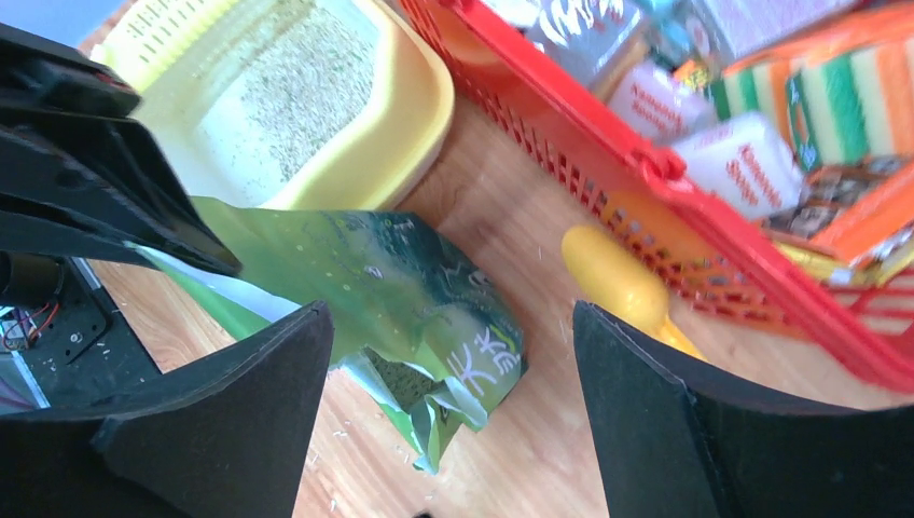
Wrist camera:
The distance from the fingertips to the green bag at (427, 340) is 0.120 m.
